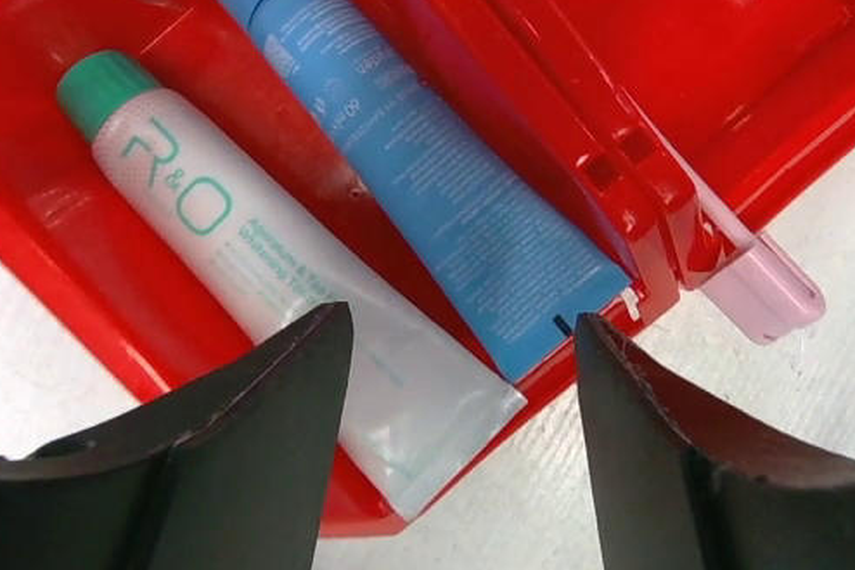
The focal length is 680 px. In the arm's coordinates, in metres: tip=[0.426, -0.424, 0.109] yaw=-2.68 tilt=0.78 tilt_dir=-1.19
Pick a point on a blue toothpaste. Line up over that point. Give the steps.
Blue toothpaste: at (511, 264)
Spot straight below the gripper: (454, 291)
Gap right in the picture ≈ 0.016 m
Gap up in the picture ≈ 0.007 m
Picture right, in the arm's axes = (cos(yaw), sin(yaw)) = (cos(-2.68), sin(-2.68)) = (-0.895, -0.445)
Picture up, in the arm's axes = (-sin(yaw), cos(yaw)) = (0.445, -0.895)
Move = gap right × picture right + gap up × picture up = 0.016 × (-0.895, -0.445) + 0.007 × (0.445, -0.895) = (-0.011, -0.013) m
Target = tip + move = (0.426, -0.424) + (-0.011, -0.013) = (0.415, -0.437) m
Length of the move = √((-0.011)² + (-0.013)²) = 0.017 m
Lined up before moving (within 0.02 m)? 0.017 < 0.02, so yes
